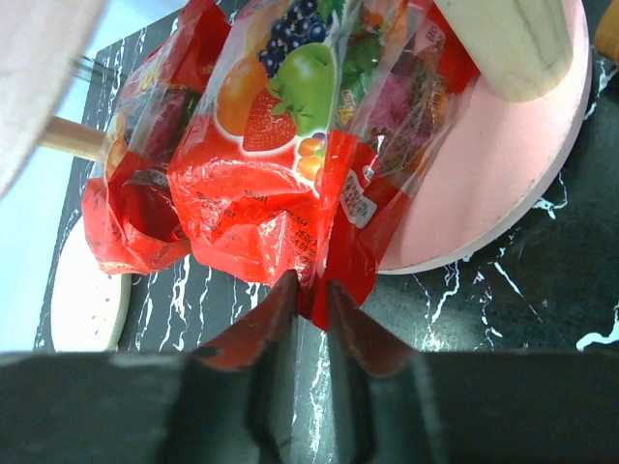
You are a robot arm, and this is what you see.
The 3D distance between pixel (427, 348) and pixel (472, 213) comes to 7.5 cm.
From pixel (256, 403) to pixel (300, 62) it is 13.9 cm.
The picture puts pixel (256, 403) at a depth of 5.0 cm.
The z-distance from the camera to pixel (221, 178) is 17.8 cm.
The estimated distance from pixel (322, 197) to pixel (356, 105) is 3.6 cm.
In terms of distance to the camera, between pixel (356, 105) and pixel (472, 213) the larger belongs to pixel (472, 213).
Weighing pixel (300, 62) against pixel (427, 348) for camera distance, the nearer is pixel (300, 62).
